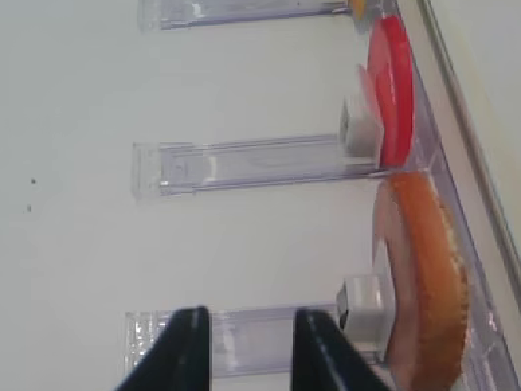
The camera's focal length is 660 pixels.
Distance from the claw tips to the bun near (x=411, y=216) is estimated at 15.8 cm.
